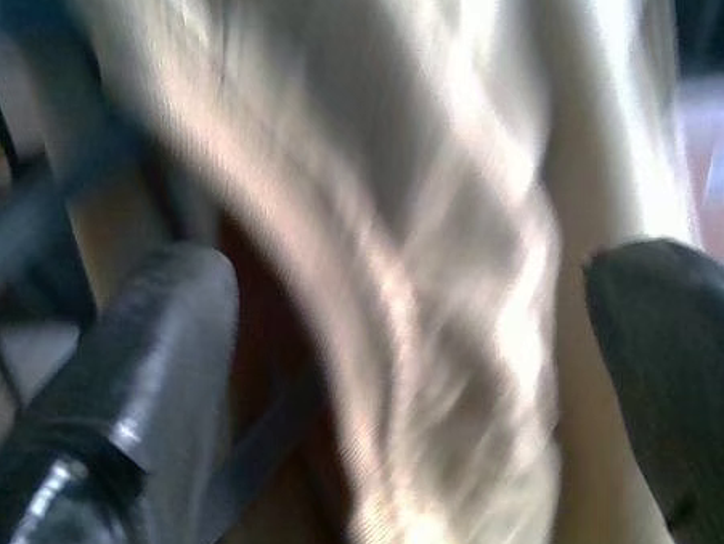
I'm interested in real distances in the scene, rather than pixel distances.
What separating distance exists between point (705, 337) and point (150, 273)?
6.5cm

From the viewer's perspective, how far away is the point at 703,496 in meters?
0.07

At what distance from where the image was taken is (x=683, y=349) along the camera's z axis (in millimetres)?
78

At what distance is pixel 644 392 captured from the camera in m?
0.09

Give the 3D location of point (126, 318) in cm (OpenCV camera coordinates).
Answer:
(-2.6, 0.5, 6.9)

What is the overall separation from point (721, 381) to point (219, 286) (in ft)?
0.20

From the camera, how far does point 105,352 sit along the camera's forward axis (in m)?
0.06

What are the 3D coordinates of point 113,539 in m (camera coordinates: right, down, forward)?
(-0.023, 0.025, 0.058)

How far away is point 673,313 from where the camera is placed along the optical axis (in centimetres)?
8.1

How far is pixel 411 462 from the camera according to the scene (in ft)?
0.44

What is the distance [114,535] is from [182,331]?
2.3 centimetres

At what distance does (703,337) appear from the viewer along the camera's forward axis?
0.246ft

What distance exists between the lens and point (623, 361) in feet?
0.30

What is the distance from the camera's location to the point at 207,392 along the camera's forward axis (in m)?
0.08

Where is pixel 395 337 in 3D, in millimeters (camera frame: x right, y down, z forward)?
(6, 13, 126)
